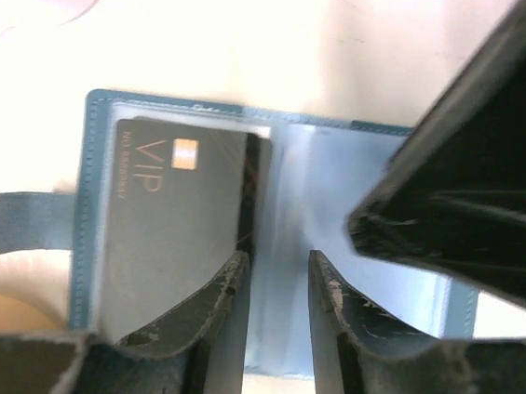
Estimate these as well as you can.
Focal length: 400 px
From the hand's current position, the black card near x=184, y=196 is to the left.
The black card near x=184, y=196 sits 14.9 cm from the camera.
